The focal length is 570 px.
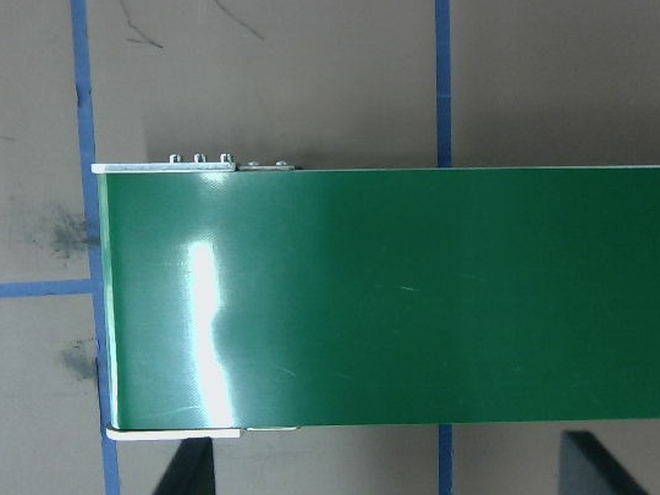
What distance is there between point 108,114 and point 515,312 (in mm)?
294

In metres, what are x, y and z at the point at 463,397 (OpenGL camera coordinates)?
(0.080, -0.089, -0.336)

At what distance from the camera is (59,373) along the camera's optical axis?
405 mm

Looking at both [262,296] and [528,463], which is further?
[528,463]

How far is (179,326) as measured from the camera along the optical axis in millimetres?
332

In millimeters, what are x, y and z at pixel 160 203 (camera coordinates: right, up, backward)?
(-96, 25, -322)

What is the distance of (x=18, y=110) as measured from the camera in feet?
1.260

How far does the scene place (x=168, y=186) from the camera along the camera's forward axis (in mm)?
321

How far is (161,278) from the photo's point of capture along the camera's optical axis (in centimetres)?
32.8

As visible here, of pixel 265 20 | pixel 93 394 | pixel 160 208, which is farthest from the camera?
pixel 93 394

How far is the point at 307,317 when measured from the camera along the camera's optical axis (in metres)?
0.332

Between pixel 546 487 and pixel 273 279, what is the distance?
0.265m

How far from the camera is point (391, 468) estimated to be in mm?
413

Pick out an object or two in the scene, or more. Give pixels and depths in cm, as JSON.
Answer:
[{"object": "belt", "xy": [433, 303], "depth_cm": 33.1}]

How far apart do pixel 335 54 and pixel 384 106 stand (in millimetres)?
48

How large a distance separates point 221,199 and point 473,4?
8.52 inches

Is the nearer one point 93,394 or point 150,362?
point 150,362

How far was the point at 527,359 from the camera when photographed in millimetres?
334
